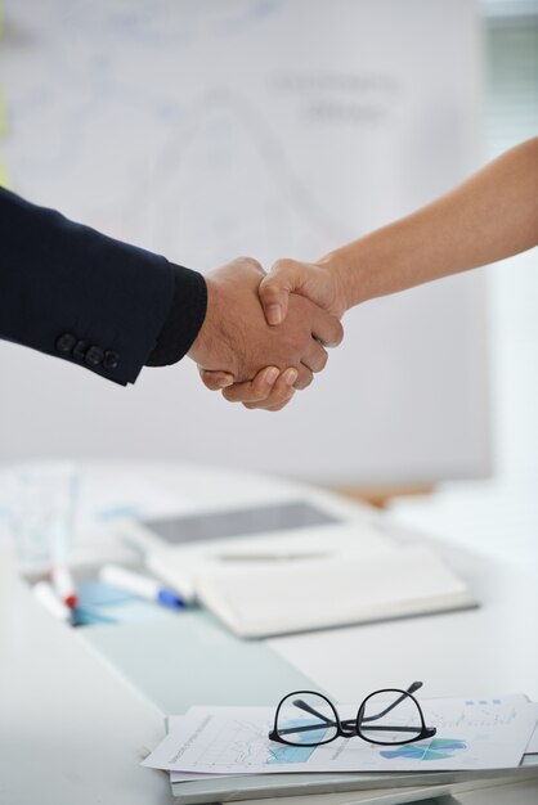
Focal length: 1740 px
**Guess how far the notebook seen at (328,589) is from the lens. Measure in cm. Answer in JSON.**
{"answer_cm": 185.8}

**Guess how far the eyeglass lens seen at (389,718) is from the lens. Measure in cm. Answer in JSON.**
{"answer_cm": 150.7}

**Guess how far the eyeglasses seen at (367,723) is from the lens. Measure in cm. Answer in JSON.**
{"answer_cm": 149.5}

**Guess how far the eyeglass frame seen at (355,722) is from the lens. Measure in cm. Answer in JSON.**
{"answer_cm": 148.8}

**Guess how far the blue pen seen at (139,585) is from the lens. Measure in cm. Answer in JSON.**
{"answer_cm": 197.1}

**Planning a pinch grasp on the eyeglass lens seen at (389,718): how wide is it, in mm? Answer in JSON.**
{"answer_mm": 55}

